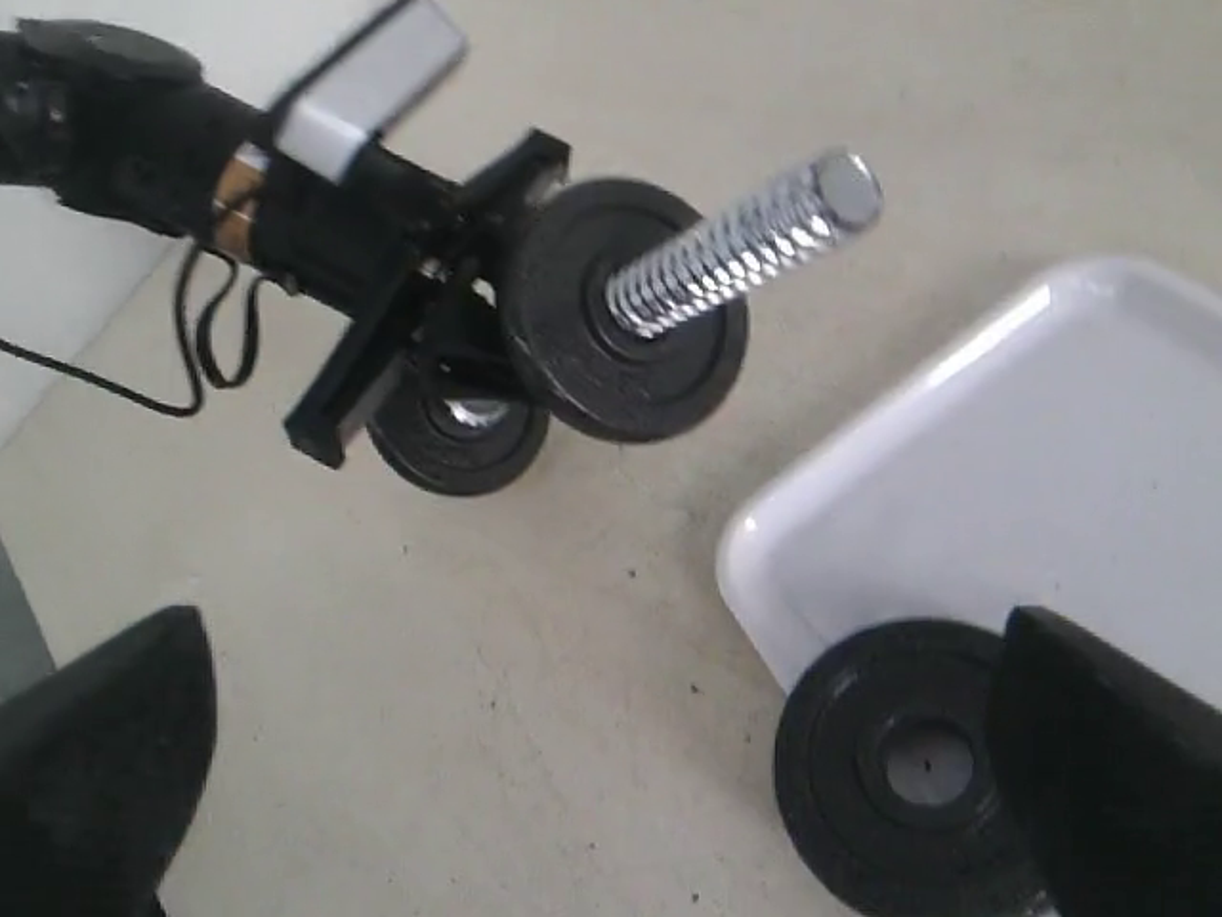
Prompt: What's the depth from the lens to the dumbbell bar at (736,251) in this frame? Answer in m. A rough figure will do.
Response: ~0.25 metres.

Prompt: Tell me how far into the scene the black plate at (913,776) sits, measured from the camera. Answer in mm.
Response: ~286 millimetres.

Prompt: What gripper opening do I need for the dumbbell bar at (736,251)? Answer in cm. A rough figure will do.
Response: ~2 centimetres.

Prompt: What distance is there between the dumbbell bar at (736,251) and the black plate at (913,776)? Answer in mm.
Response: ~167 millimetres.

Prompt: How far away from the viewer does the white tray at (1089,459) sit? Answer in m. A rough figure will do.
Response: ~0.32 metres.

